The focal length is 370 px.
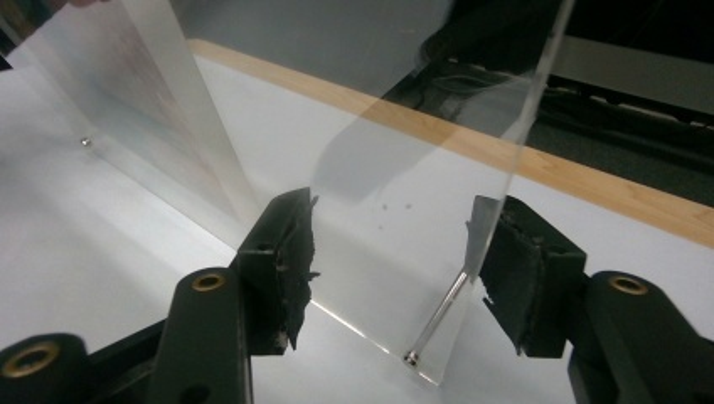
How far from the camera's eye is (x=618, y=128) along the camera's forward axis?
1679 mm

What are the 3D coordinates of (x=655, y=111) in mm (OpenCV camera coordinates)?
(1412, -423, 1712)

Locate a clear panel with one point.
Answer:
(421, 169)

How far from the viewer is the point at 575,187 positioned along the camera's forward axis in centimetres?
32.3

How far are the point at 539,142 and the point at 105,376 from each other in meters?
1.78

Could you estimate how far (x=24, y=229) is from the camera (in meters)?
0.24

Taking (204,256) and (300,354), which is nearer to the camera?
(300,354)

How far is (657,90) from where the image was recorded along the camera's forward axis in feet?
4.34

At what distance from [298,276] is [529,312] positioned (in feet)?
0.17

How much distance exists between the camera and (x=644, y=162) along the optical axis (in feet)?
4.96

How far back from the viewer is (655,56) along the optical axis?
4.175ft

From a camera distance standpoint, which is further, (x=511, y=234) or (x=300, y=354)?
(x=300, y=354)

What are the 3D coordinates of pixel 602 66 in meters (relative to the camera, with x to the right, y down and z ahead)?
(0.937, -0.516, 1.386)

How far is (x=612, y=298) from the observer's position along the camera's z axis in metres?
0.06

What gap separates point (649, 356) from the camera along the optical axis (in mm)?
53

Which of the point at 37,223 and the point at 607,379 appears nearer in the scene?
the point at 607,379

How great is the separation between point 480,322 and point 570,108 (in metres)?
1.95

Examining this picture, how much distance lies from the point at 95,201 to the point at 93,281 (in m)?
0.08
